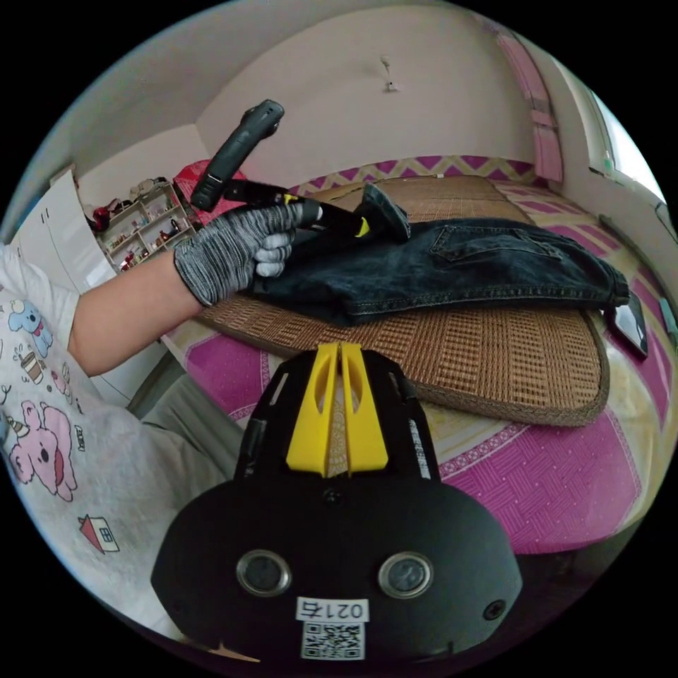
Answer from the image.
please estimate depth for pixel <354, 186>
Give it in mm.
Estimated at 1587mm.
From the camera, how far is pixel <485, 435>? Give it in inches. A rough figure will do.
I'd estimate 6in.
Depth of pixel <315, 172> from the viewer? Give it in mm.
I'd say 2058mm.
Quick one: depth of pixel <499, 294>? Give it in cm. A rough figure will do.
I'd say 21cm.
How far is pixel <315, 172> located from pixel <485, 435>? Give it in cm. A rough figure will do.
About 305cm, straight-line.
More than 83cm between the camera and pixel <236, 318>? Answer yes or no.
no
